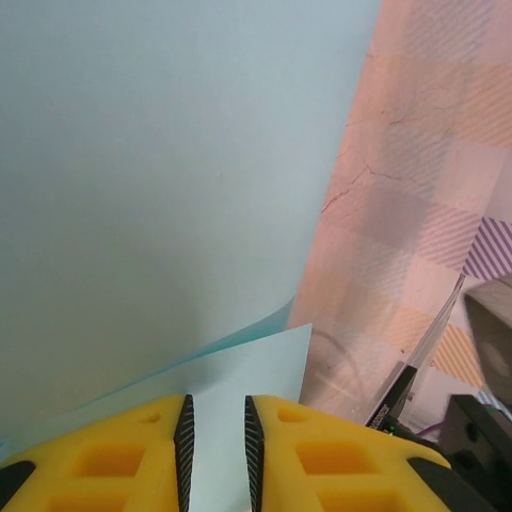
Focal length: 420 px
In this wrist-cam shot, is the sheet near (136, 192) on the left or the right side of the fingers? Return JSON.
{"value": "left"}
Estimate how far from the lens the sheet near (136, 192) is. Measure in cm. Return JSON.
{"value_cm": 6.5}
